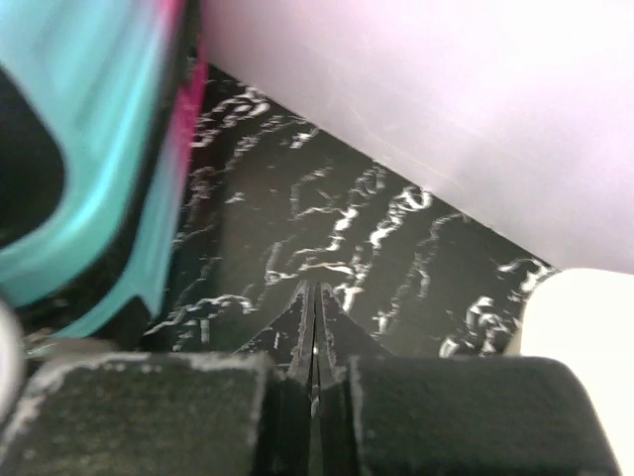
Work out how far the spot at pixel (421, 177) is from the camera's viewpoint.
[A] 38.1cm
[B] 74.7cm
[A] 38.1cm
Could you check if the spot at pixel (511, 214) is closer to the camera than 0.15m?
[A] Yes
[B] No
[B] No
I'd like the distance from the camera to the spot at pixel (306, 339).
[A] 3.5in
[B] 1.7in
[A] 3.5in
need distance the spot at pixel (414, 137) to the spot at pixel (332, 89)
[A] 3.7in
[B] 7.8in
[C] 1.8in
[A] 3.7in
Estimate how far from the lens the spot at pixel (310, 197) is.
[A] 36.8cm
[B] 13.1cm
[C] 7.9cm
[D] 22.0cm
[A] 36.8cm
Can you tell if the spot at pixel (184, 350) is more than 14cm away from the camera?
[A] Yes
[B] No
[A] Yes
